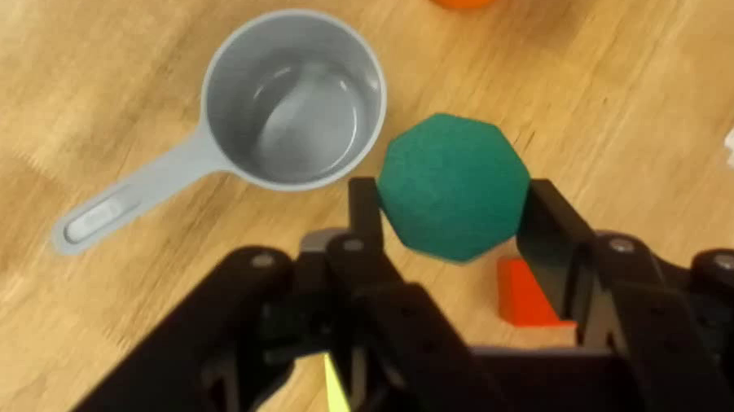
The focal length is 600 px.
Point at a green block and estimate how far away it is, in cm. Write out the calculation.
Pixel: (455, 176)
Edge pixels: (382, 170), (523, 205)
Apparent size = sqrt((523 - 382)**2 + (205 - 170)**2) = 145 px
Actual size ~ 3.9 cm
Depth = focal length * actual size / apparent size = 600 * 3.9 / 145 = 16.1 cm
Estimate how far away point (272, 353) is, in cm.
11.7
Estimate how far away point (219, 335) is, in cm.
9.6
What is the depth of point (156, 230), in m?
0.329
